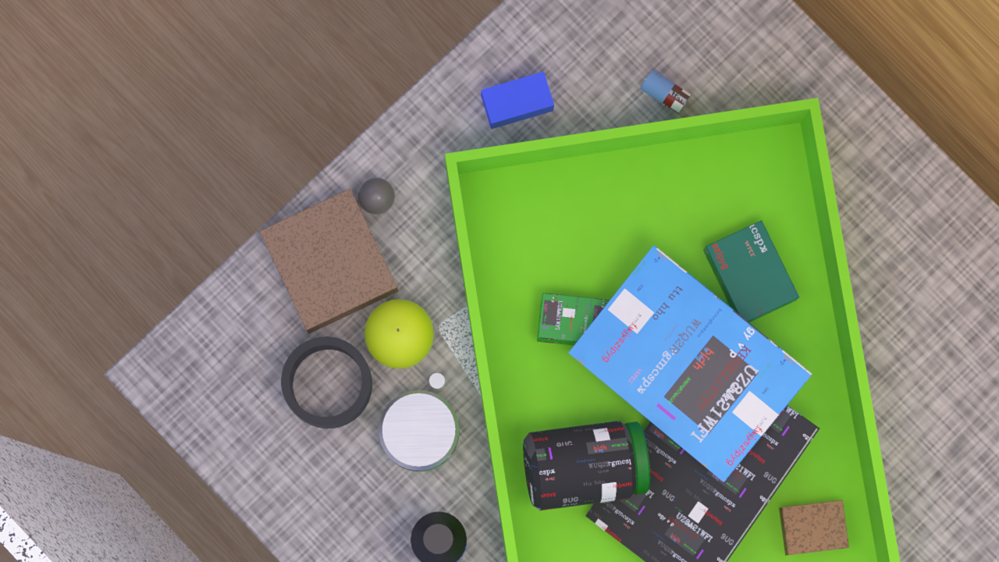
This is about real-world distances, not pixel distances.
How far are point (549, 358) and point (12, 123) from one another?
1.099 m

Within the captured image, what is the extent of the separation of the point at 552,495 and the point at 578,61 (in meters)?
0.491

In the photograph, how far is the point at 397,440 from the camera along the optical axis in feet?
7.933

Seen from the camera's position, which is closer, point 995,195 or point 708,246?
point 708,246

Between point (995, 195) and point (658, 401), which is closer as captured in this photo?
point (658, 401)

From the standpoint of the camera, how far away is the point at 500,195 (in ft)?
8.159

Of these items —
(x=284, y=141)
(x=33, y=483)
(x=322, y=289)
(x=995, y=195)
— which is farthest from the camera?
(x=284, y=141)

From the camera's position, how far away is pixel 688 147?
2.496 meters

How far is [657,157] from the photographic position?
8.184 ft

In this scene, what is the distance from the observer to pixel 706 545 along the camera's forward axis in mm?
2379

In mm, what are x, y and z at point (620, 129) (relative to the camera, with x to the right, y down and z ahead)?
(127, -160, 2425)

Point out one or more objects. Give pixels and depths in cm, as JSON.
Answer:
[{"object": "box", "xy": [751, 272], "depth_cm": 244.8}]

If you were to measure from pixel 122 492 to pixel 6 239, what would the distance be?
1.444 ft

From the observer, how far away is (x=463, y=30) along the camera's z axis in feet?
10.648

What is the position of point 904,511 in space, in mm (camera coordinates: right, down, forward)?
(433, 246, 2450)

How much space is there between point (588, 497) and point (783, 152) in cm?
44.7

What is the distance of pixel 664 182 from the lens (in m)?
2.491

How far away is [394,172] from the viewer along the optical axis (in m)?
2.492
